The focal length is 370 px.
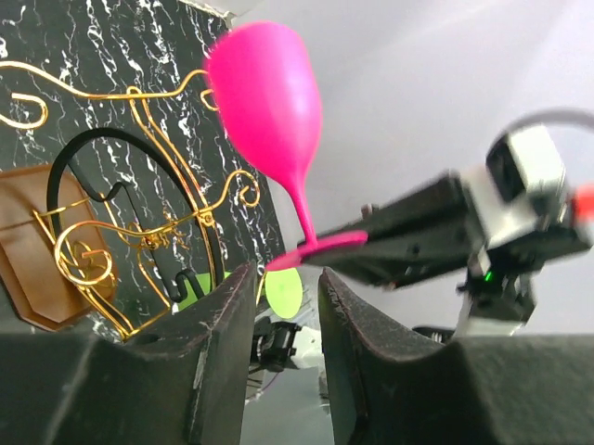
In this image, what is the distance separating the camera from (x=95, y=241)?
1.739ft

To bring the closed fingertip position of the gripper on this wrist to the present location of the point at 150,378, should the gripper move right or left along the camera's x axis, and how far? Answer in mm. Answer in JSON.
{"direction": "left", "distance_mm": 16}

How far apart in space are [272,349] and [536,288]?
1.732ft

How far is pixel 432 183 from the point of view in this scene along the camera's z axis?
26.8 cm

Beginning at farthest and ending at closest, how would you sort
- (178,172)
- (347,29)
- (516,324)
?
(347,29) → (516,324) → (178,172)

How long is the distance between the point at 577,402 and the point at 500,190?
0.259m

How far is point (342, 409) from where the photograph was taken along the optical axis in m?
0.078

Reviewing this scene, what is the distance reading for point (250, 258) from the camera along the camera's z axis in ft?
2.739

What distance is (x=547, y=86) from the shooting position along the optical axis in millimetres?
629

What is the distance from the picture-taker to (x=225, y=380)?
8.5cm

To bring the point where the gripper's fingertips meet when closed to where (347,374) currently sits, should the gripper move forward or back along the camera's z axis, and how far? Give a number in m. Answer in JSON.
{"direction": "back", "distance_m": 0.077}

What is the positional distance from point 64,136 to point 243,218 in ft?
1.311

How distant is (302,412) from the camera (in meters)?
0.888

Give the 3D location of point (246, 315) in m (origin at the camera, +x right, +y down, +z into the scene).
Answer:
(-0.014, 0.029, 0.118)

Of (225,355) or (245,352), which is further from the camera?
(245,352)

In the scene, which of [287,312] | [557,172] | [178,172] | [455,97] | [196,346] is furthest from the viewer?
[455,97]

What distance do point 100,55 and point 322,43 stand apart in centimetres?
47.7

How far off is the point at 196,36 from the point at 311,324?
76.3 centimetres

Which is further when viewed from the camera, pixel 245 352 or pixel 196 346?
pixel 245 352

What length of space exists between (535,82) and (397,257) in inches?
23.05

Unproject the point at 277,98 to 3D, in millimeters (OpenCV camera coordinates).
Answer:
(-8, -86, 247)

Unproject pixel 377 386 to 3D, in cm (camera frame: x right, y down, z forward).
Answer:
(1.2, 2.2, 5.0)

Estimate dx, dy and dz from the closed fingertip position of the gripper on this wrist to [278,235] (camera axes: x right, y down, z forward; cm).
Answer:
(-2.8, 0.7, 79.6)

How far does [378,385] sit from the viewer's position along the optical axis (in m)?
0.050

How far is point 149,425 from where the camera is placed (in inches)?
1.95

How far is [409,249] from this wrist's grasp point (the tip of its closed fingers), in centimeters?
14.2

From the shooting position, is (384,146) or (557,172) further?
(384,146)
